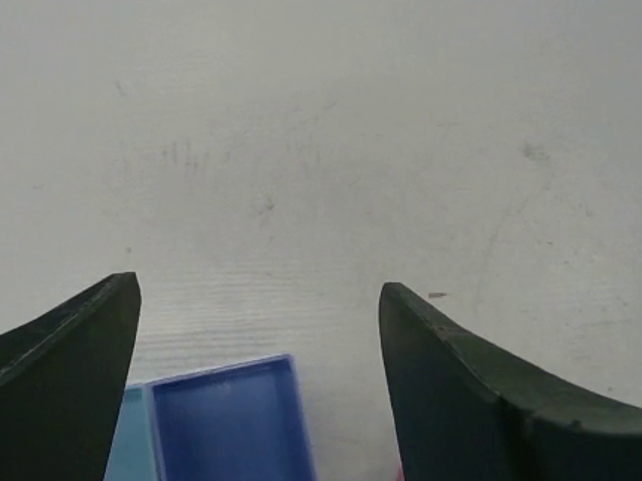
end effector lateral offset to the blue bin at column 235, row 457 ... Left 2.0 centimetres.
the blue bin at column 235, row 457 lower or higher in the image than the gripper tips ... Lower.
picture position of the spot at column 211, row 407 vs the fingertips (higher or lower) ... Lower.
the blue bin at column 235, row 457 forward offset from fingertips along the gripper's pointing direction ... 3.1 centimetres.
